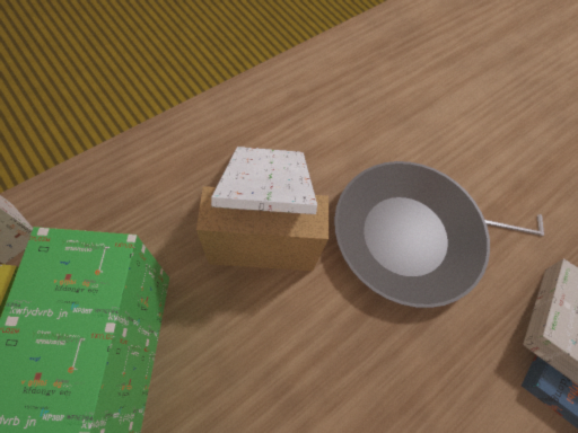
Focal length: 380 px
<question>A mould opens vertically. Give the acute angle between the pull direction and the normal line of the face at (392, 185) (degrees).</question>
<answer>About 30°.</answer>
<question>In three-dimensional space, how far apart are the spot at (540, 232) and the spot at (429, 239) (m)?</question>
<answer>About 0.129 metres.</answer>
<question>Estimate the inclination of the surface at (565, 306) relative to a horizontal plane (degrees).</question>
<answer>About 14°.</answer>
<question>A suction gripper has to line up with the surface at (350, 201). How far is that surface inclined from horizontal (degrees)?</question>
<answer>About 34°.</answer>
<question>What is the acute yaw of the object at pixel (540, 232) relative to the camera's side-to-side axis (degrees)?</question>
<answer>About 11°.</answer>
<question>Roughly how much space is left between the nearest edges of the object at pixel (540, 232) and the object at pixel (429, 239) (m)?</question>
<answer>About 0.023 metres.</answer>
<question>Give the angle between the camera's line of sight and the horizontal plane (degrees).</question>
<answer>About 65°.</answer>
